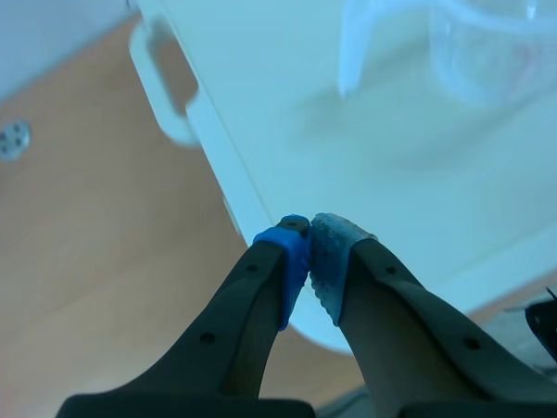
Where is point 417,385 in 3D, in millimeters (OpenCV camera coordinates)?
(28, 35, 71)

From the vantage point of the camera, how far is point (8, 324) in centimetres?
52.0

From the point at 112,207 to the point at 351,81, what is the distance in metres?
0.432

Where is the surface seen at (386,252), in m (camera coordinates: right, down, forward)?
(0.030, 0.012, 0.100)

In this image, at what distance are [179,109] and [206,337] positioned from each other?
0.254 meters

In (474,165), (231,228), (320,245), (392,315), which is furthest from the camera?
(231,228)

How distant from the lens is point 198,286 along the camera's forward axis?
1.580 feet

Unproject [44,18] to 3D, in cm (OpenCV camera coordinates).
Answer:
(-39.3, -32.0, 61.2)

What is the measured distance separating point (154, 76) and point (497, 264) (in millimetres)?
287

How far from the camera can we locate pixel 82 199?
1.852ft

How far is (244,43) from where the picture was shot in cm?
28.8

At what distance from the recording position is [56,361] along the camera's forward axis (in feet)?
1.585

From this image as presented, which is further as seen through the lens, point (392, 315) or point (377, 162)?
point (377, 162)

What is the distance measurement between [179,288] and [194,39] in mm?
316

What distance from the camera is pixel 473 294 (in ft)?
0.638

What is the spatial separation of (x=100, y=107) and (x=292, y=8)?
456 mm

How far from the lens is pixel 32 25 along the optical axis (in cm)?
61.2

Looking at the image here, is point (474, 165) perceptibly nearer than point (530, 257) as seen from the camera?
No

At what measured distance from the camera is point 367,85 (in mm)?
250

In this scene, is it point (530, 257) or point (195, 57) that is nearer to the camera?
point (530, 257)

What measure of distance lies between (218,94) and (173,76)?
0.052 m

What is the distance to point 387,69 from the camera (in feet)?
0.819

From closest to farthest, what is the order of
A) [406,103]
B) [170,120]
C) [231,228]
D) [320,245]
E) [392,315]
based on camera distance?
[392,315] → [320,245] → [406,103] → [170,120] → [231,228]
